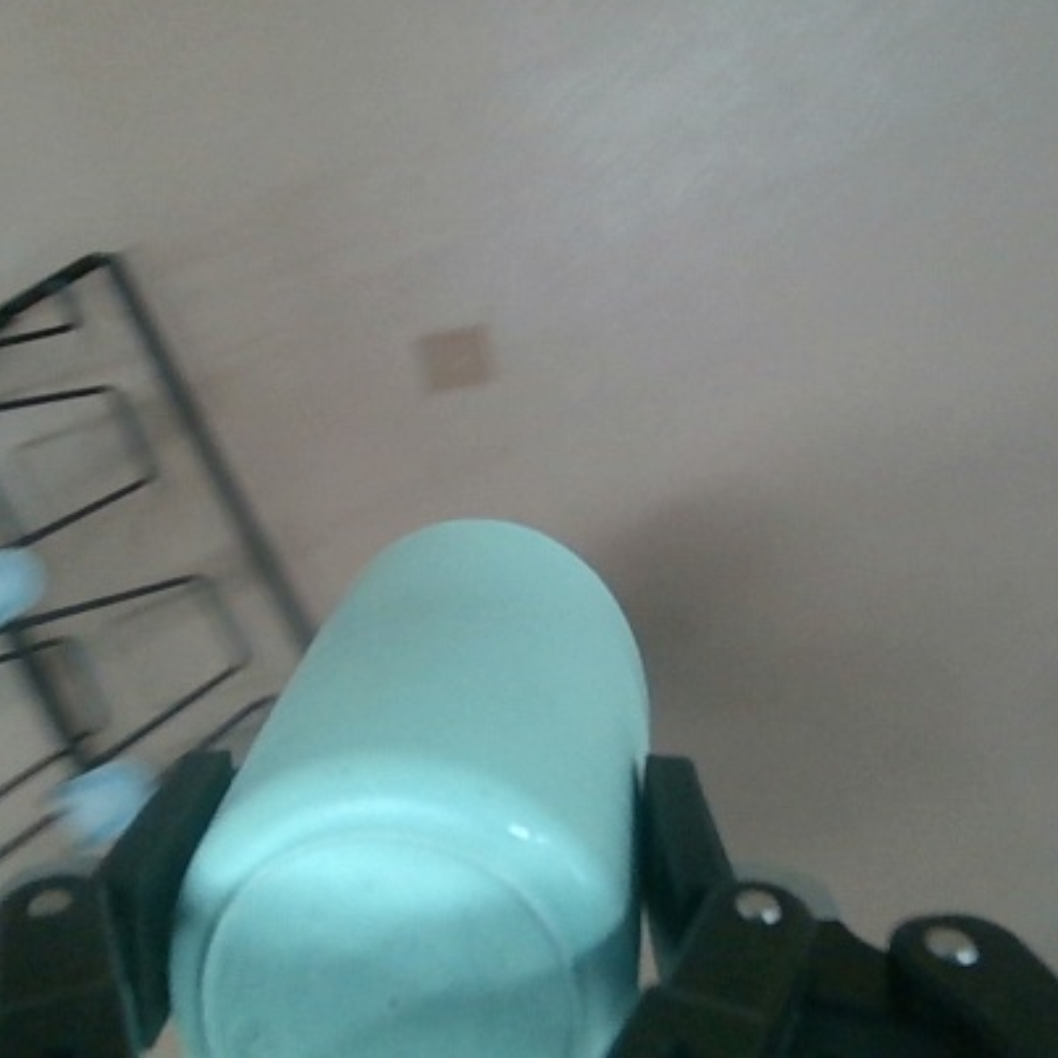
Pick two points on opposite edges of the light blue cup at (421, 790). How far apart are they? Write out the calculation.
Actual span: about 5.3 cm
Endpoints: (232, 790), (634, 790)
Span in the image = 634 - 232 = 402 px
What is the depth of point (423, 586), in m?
0.175
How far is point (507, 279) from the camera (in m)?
0.402
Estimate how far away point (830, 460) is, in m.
0.387
